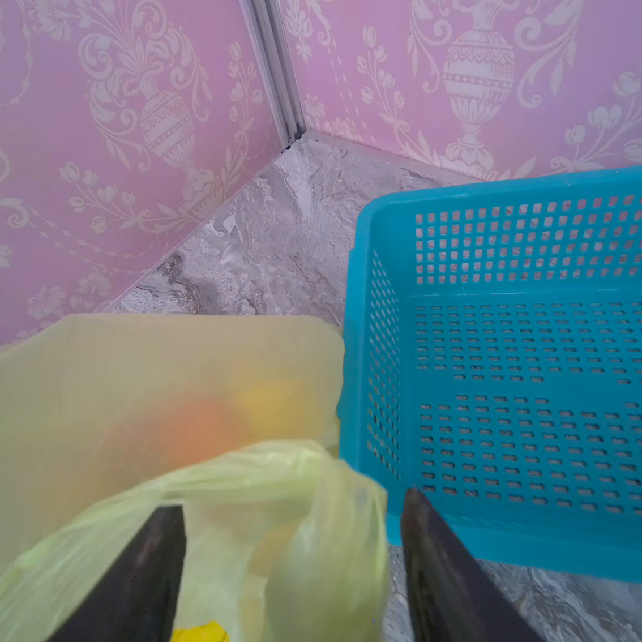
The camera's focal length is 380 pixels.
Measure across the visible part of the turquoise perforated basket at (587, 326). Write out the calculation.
Actual span ≈ 26.5 cm
Edge pixels: (585, 174), (585, 573)
Apparent span = 573 − 174 = 399 px
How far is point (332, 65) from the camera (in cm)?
56.1
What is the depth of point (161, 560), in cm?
7.8
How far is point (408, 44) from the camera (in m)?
0.457
